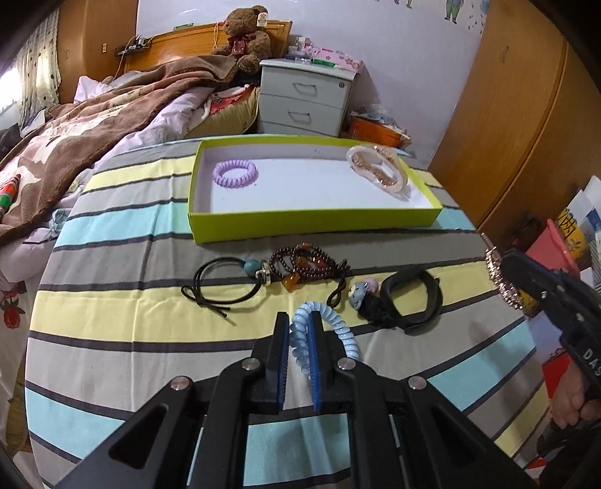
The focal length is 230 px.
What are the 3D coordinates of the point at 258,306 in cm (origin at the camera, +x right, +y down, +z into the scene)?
(-2.8, 3.5, 16.5)

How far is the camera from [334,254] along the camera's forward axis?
20.6 centimetres

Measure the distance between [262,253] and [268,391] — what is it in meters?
0.14

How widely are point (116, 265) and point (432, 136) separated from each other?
1580mm

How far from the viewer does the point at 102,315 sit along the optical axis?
132mm

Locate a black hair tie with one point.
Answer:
(409,297)

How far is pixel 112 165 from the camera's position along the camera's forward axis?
25.2 centimetres

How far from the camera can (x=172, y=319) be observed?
0.15 meters

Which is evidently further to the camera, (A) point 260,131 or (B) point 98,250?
(A) point 260,131

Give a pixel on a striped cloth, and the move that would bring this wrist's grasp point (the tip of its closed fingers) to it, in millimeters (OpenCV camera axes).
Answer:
(124, 241), offset (-166, -52, 47)

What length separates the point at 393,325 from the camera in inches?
6.65

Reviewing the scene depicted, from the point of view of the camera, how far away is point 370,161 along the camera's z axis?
0.30 meters

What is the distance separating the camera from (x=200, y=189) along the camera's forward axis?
0.726 ft

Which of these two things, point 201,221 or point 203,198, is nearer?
point 201,221

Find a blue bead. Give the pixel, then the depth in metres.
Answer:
(251, 268), 0.173 metres

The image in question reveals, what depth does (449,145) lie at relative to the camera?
974 mm

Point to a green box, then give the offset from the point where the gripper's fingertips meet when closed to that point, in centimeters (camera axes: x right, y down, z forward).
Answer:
(312,222), offset (1.4, -6.7, 7.1)

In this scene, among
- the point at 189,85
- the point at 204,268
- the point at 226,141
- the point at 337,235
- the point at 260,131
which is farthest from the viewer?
the point at 260,131

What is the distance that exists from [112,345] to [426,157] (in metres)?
1.65

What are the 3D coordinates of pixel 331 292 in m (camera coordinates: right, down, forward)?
(0.026, 0.026, 0.174)

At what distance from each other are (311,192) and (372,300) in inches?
5.66
